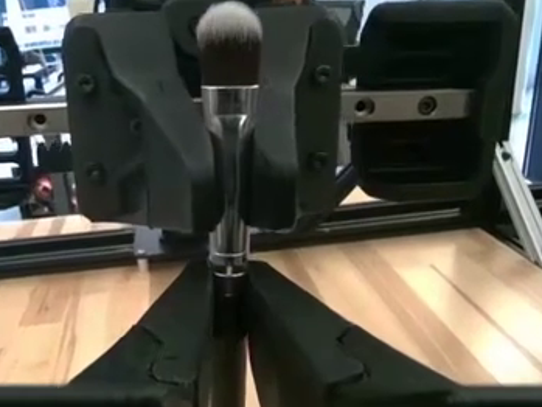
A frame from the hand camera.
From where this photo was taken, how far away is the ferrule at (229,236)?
10.1 centimeters
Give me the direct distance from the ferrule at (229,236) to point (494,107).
10.7 centimeters
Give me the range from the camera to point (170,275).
56.4 centimeters
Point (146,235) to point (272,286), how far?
53.2 centimeters
